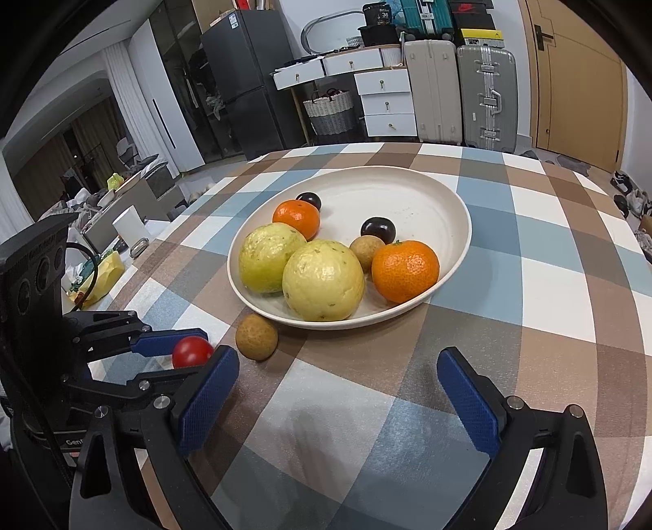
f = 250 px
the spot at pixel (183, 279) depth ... 239 millimetres
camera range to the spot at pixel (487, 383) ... 76 millimetres
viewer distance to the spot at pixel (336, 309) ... 130 millimetres
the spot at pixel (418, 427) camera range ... 105 millimetres
